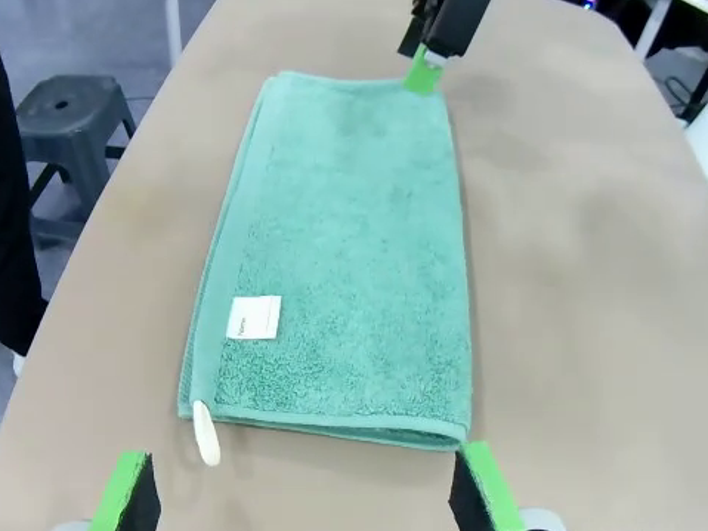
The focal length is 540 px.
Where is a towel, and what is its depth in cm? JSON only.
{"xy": [343, 246], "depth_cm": 36.7}
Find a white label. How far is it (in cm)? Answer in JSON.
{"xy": [254, 318], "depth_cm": 32.9}
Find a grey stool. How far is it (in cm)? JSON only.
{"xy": [71, 105], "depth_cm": 118.4}
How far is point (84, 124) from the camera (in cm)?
114.1
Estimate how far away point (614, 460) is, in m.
0.296
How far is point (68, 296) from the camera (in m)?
0.340
